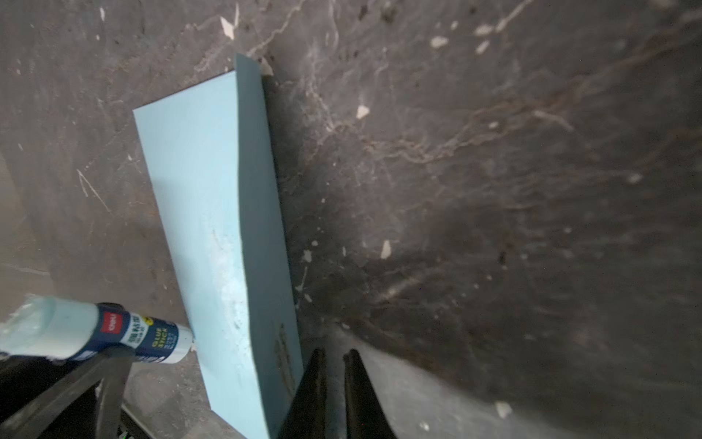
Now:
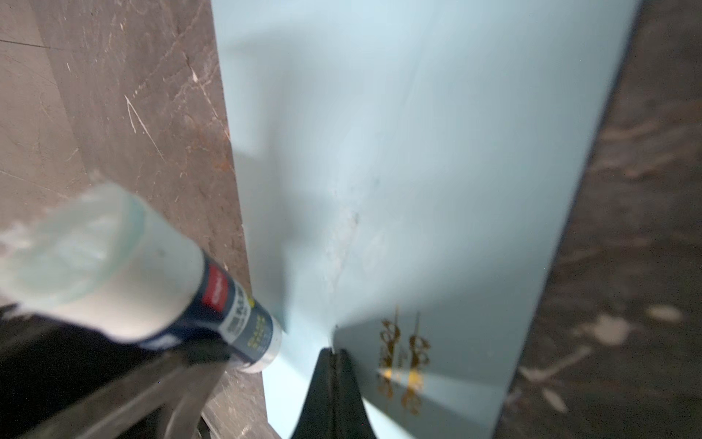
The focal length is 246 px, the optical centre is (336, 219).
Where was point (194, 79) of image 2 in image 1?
[129, 159]
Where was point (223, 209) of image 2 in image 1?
[157, 243]
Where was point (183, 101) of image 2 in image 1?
[123, 172]
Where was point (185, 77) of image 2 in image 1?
[123, 157]
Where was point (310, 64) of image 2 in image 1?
[188, 153]
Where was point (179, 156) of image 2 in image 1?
[123, 210]
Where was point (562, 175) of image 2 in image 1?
[275, 196]
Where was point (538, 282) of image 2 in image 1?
[284, 242]
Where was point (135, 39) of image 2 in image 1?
[85, 132]
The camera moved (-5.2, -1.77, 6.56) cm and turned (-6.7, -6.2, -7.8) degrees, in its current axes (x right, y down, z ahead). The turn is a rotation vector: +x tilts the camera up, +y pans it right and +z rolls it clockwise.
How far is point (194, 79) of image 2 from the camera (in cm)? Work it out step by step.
In image 1: (129, 159)
Lens distortion: small, but non-square pixels can throw off triangulation
Depth by eye ≈ 11.4 cm
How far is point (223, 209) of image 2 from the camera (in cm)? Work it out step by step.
In image 1: (157, 243)
Lens distortion: small
With the camera's turn undone = (157, 243) rotated by (6.7, 6.2, 7.8) degrees = (195, 192)
Shift in x = 195 - 223 = -28 px
Pixels from centre = 195 - 336 = -141 px
Depth = (focal length × move right - pixels from centre × move ahead) / shift = (246 × (-5.2) - (-141) × 6.56) / (-28) = (-1279.2 - (-924.96)) / (-28) = -354.24 / (-28) = 12.7 cm
